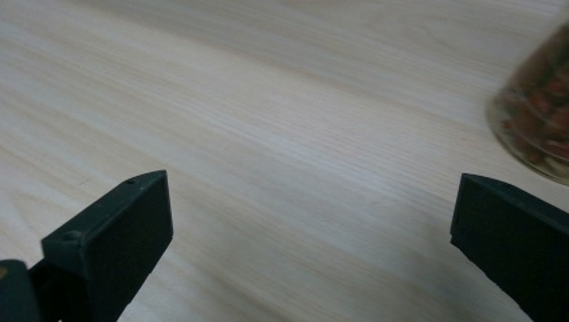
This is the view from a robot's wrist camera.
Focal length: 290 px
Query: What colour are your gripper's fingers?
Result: Black
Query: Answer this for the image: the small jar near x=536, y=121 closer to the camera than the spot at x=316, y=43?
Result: yes
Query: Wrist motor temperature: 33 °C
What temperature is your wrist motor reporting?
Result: 33 °C
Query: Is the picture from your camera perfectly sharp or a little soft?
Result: A little soft
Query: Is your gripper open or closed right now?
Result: Open
